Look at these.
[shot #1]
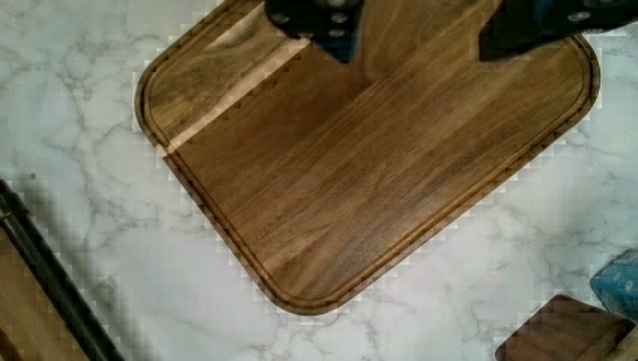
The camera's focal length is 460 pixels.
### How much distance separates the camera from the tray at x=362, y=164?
45.2 cm

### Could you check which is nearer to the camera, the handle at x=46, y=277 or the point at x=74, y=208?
The handle at x=46, y=277

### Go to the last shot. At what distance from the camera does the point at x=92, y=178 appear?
49.1 cm

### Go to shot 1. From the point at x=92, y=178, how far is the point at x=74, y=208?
3.7 cm

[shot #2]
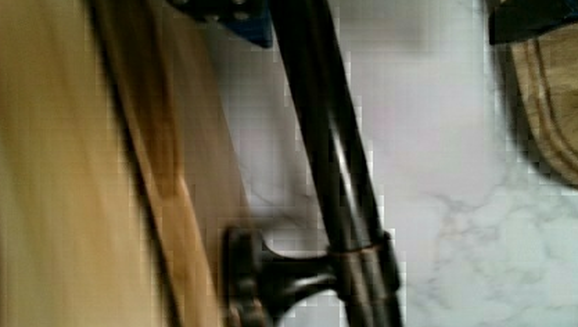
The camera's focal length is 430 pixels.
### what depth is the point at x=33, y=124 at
11.5 cm

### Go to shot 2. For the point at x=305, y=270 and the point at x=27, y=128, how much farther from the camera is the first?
4.4 cm

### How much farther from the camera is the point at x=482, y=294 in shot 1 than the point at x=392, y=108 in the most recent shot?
20.8 cm

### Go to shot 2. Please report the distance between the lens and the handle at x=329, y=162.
14.7 cm

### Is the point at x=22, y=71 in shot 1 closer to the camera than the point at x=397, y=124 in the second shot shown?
No

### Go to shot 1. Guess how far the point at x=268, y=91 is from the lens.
46.8 cm

